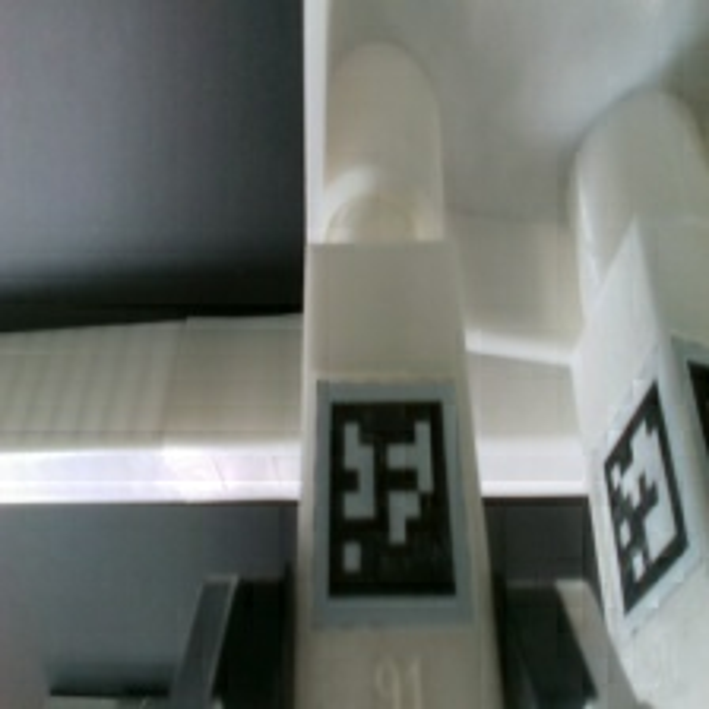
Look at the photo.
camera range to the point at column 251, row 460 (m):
0.17
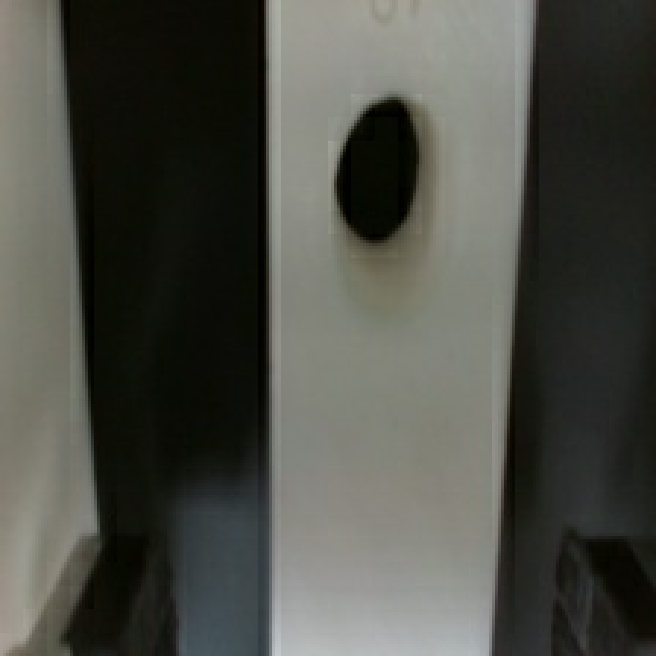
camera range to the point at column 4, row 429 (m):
0.07
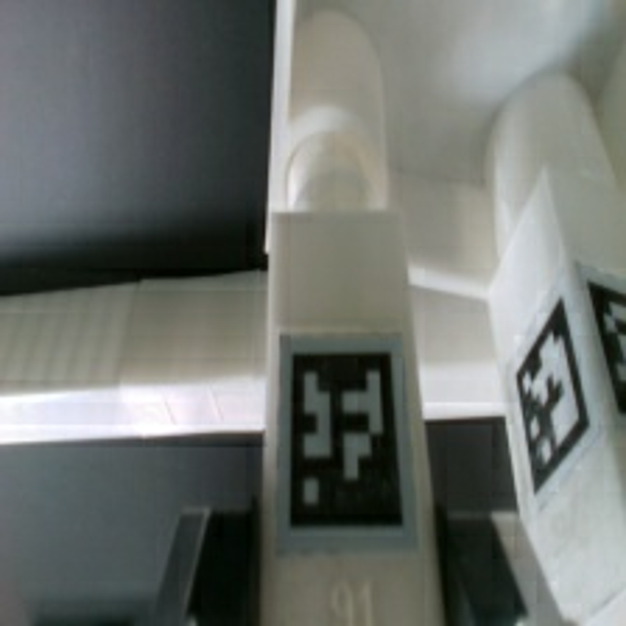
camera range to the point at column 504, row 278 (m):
0.13
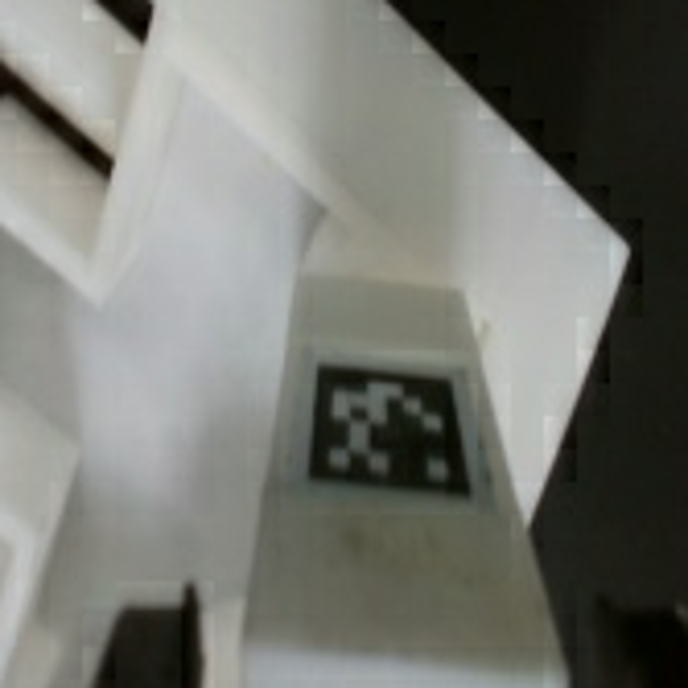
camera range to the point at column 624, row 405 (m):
0.18
